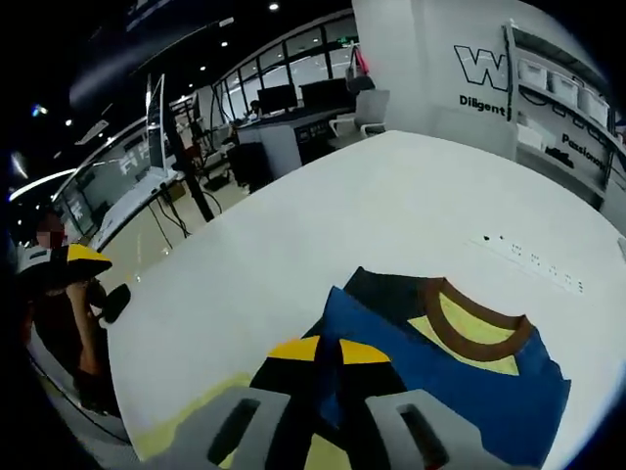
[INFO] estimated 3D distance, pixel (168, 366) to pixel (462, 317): 13.7in
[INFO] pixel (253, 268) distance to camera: 11.0in
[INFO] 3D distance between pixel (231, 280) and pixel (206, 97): 253.9in
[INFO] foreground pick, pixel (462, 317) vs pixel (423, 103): pixel (462, 317)
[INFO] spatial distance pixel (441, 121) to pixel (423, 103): 60.6in
